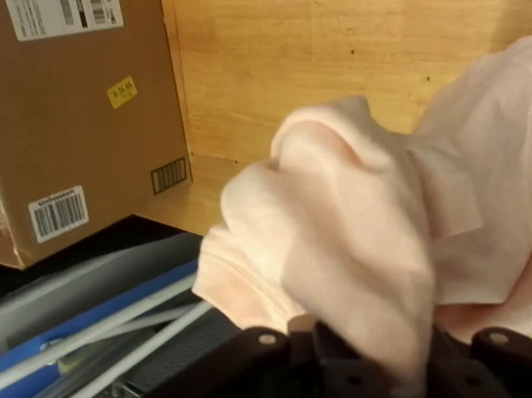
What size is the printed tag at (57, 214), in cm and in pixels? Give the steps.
Physical span ≈ 7.2 cm
Edges: (33, 224), (85, 204)
Span in the image = sqrt((85 - 33)^2 + (224 - 204)^2) = 56 px
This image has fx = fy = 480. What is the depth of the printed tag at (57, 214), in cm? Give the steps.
Distance = focal length * physical span / span in the image = 480 * 7.2 / 56 = 61.7 cm
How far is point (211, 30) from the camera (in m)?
0.660
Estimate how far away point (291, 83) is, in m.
0.625
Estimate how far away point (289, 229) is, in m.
0.142
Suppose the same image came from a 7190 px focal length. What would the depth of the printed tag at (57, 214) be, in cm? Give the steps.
Distance = focal length * physical span / span in the image = 7190 * 7.2 / 56 = 924.4 cm
